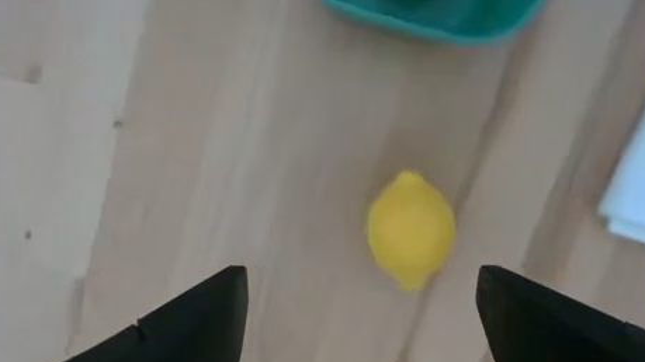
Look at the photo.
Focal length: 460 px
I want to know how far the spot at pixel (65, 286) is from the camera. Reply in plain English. The spot at pixel (65, 286) appears at a camera distance of 259 millimetres.
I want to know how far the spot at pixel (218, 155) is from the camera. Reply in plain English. The spot at pixel (218, 155) appears at a camera distance of 247 millimetres.
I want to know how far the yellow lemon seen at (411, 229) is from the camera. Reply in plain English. The yellow lemon seen at (411, 229) appears at a camera distance of 211 millimetres.
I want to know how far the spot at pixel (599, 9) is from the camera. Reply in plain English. The spot at pixel (599, 9) appears at a camera distance of 232 millimetres.
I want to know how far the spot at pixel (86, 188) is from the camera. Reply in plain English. The spot at pixel (86, 188) appears at a camera distance of 252 millimetres.
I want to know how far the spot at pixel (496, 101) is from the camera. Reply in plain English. The spot at pixel (496, 101) appears at a camera distance of 239 millimetres.
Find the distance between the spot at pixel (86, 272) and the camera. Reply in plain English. The depth of the spot at pixel (86, 272) is 258 millimetres.
